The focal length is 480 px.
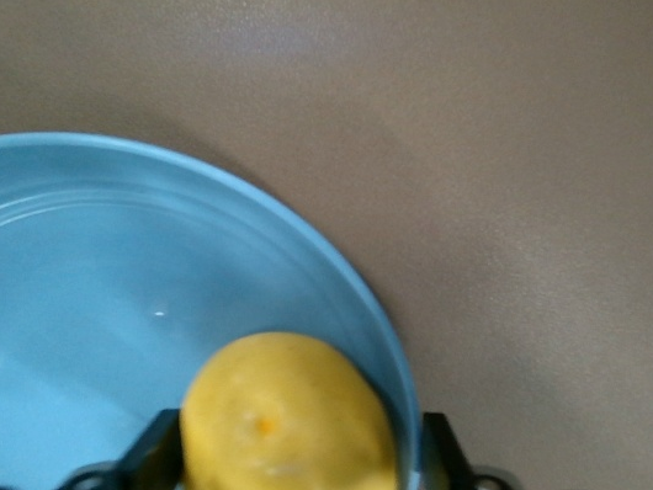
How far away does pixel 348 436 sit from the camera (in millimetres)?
123

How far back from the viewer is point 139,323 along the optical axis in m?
0.157

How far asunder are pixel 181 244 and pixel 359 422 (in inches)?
3.03

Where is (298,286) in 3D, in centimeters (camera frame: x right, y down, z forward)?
(-0.9, 1.3, 15.2)

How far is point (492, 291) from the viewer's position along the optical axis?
6.47 inches

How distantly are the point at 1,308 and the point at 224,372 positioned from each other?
0.270 ft

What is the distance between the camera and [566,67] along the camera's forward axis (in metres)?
0.151

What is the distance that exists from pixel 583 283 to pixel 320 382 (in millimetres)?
102

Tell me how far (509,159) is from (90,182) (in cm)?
13.3

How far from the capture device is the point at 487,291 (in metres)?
0.164

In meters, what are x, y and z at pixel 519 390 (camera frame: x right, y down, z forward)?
(0.071, 0.054, 0.172)

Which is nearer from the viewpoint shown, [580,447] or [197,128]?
[197,128]

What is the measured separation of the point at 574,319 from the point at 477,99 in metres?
0.086

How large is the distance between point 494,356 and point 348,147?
3.57 inches

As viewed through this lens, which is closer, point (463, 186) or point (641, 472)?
point (463, 186)

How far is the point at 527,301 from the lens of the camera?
0.166 meters

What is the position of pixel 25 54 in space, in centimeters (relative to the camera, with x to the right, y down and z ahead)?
(-9.0, -5.7, 14.5)

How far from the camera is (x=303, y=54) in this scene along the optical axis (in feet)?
0.484

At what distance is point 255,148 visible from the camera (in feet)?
0.499

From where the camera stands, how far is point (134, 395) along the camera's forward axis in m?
0.162

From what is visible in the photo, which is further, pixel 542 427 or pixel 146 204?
pixel 542 427
